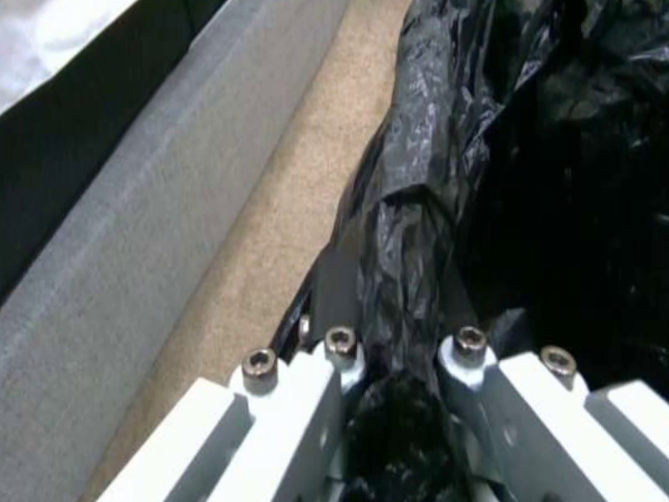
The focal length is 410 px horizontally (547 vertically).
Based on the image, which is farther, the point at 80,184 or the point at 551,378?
the point at 80,184

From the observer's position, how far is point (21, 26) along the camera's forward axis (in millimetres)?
216

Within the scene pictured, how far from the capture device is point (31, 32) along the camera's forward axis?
8.71 inches

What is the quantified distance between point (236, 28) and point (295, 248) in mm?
213

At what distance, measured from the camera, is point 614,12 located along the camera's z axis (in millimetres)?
153

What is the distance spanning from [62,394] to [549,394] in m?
0.372

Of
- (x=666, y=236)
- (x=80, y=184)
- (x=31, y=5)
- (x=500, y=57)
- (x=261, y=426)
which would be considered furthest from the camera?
(x=80, y=184)

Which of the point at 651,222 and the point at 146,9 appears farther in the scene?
the point at 146,9

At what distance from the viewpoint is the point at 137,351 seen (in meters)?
0.415

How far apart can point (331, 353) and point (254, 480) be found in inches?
1.24

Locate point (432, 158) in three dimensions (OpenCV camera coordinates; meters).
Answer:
(0.028, -0.020, 0.114)

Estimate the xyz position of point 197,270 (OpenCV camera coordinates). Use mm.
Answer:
(-164, 17, 486)

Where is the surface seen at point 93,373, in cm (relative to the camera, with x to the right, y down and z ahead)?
(-21.4, 8.2, 36.1)

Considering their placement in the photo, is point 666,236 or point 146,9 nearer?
point 666,236

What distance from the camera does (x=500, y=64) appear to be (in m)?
0.151

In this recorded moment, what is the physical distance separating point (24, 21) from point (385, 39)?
64.6cm

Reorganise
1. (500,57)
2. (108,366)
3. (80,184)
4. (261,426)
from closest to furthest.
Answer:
(261,426) < (500,57) < (80,184) < (108,366)

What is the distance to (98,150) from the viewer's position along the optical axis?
1.120 ft

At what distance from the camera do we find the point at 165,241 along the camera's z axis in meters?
0.416

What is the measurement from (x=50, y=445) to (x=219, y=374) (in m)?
0.163

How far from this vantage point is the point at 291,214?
565mm

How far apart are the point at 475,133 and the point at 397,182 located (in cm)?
5.2

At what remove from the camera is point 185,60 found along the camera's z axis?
0.431 m
